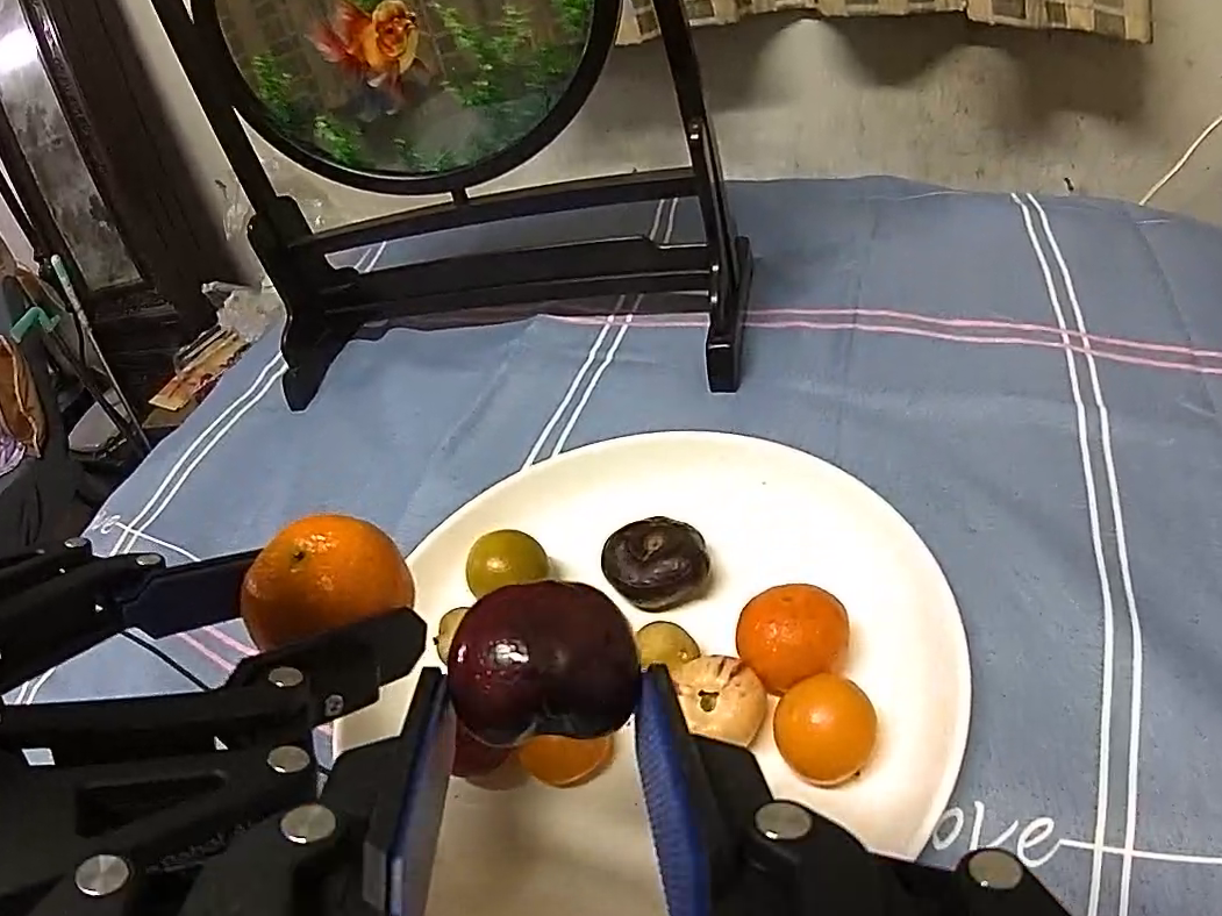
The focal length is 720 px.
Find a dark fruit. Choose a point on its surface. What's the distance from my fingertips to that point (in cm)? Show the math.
Where the fingertips would meet: pixel (555, 704), depth ≈ 12.9 cm
Dark fruit: pixel (542, 658), depth ≈ 11.0 cm
Ahead = object depth − fingertip depth = 11.0 − 12.9 = -1.9 cm
Right of the fingertips ≈ -0.2 cm
Down from the fingertips ≈ -1.3 cm
Total distance = √(ahead² + right² + down²) = √((-1.9)² + (-0.2)² + (-1.3)²) = 2.3 cm
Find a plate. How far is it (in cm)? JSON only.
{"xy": [548, 884], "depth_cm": 24.1}
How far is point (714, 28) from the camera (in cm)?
83.1
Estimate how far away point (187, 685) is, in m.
0.367
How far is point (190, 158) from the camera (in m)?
1.363
